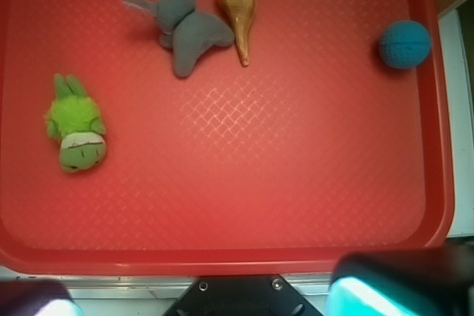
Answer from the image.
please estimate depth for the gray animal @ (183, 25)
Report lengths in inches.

9.9 in

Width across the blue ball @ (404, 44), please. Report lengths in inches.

1.6 in

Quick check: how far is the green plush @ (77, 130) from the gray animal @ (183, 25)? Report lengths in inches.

4.5 in

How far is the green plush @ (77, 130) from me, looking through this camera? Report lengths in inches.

9.8 in

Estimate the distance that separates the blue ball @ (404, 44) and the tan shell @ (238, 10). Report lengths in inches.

5.3 in

